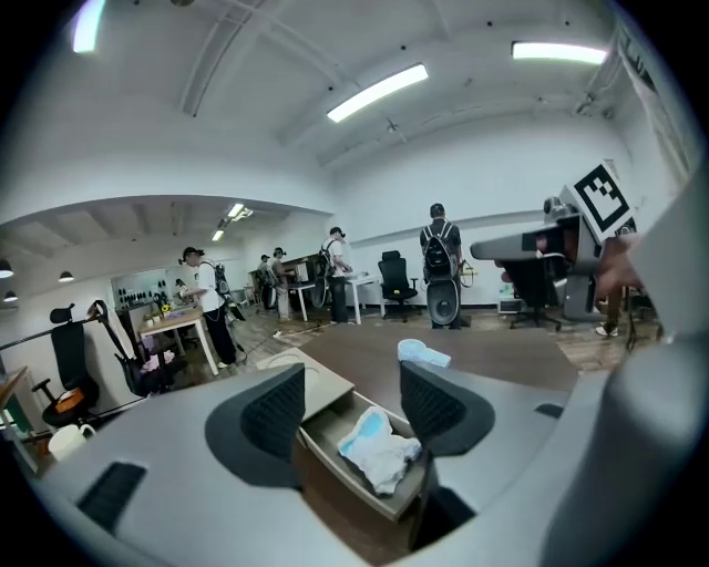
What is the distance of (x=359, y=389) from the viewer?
0.324 meters

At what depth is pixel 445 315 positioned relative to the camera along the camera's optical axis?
152.9 centimetres

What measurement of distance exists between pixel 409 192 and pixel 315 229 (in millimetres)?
2300

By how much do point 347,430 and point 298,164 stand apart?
11.404 feet

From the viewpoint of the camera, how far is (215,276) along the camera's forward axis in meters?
1.780

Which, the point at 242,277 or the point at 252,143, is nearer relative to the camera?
the point at 252,143

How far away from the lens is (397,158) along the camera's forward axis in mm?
2530

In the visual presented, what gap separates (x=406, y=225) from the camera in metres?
2.762

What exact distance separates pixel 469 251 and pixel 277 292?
11.936 feet

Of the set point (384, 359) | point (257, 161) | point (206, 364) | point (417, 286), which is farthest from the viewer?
point (417, 286)

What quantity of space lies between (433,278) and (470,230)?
139.1 cm

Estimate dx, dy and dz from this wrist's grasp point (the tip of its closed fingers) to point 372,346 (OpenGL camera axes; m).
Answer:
(0.053, -0.149, -0.404)

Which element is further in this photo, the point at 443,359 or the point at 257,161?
the point at 257,161

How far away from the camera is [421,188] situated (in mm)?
2457

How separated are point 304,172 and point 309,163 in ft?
0.976

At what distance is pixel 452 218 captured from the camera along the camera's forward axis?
7.579ft

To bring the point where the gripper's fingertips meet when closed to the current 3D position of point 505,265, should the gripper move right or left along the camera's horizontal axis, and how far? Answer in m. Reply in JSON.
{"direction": "right", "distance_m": 0.181}

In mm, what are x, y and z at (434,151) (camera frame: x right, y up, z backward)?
(1327, 2168, -2159)

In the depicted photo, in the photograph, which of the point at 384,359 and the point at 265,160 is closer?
the point at 384,359

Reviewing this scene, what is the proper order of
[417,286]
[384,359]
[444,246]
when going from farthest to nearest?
[417,286], [444,246], [384,359]

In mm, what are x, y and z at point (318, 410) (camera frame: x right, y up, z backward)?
(-52, -188, -208)

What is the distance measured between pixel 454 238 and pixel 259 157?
2.847m

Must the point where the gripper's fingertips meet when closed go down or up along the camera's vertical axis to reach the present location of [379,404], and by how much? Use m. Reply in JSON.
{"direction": "down", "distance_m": 0.175}

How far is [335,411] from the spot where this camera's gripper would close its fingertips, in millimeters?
219

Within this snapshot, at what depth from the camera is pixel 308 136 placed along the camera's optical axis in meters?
2.095

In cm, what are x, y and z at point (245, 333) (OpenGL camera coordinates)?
(-212.3, -100.1, -286.3)

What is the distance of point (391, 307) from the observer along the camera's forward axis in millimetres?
3303
